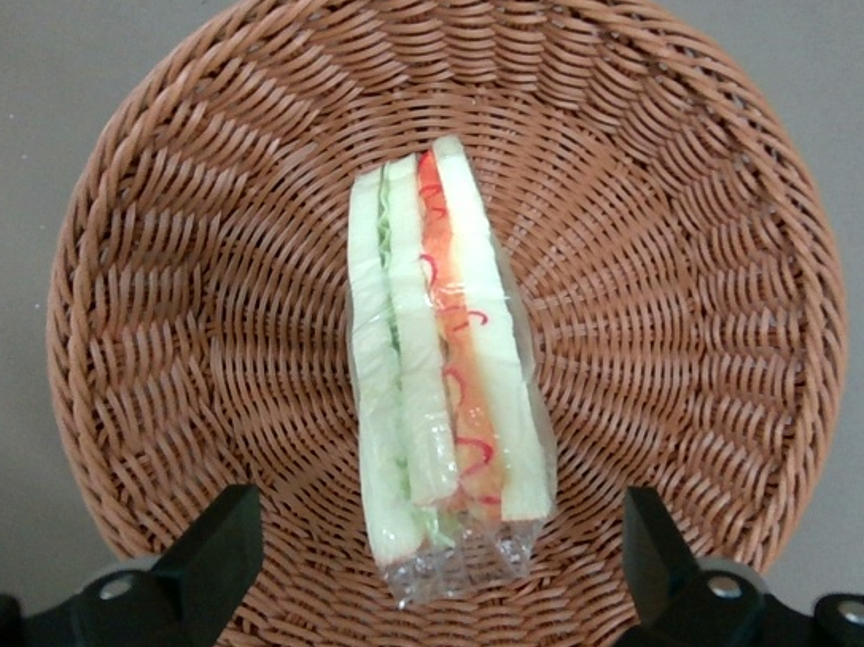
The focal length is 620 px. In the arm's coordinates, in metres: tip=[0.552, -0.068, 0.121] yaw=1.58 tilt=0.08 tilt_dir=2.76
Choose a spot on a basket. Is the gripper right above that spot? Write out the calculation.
Basket: pixel (186, 293)
Going straight down, the gripper lands at: (447, 496)
Offset right in the picture ≈ -0.112 m
Offset up in the picture ≈ 0.047 m
Picture right, in the arm's axes = (cos(yaw), sin(yaw)) = (cos(1.58), sin(1.58)) = (-0.009, 1.000)
Picture up, in the arm's axes = (-sin(yaw), cos(yaw)) = (-1.000, -0.009)
Move = offset right × picture right + offset up × picture up = -0.112 × (-0.009, 1.000) + 0.047 × (-1.000, -0.009) = (-0.046, -0.112) m
Goal = tip + move = (0.552, -0.068) + (-0.046, -0.112) = (0.506, -0.180) m
Length of the move = √((-0.046)² + (-0.112)²) = 0.121 m
Lined up (within 0.02 m)? 0.121 ≥ 0.02, so no
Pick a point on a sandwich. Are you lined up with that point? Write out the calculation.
Sandwich: pixel (439, 363)
Going straight down, the gripper lands at: (447, 496)
Offset right in the picture ≈ -0.002 m
Offset up in the picture ≈ 0.033 m
Picture right, in the arm's axes = (cos(yaw), sin(yaw)) = (cos(1.58), sin(1.58)) = (-0.009, 1.000)
Picture up, in the arm's axes = (-sin(yaw), cos(yaw)) = (-1.000, -0.009)
Move = offset right × picture right + offset up × picture up = -0.002 × (-0.009, 1.000) + 0.033 × (-1.000, -0.009) = (-0.033, -0.002) m
Goal = tip + move = (0.552, -0.068) + (-0.033, -0.002) = (0.519, -0.070) m
Length of the move = √((-0.033)² + (-0.002)²) = 0.033 m
Lined up (within 0.02 m)? 0.033 ≥ 0.02, so no
